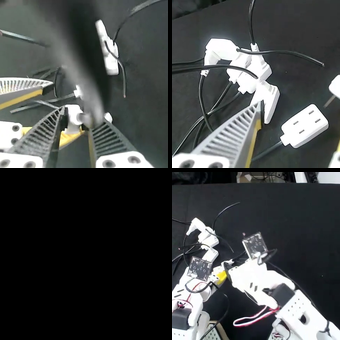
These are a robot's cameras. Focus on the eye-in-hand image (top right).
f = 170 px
<question>How far does the outlet socket at 304,126 extend at its longest, in meters? Leave out the unit.</question>
<answer>0.058</answer>
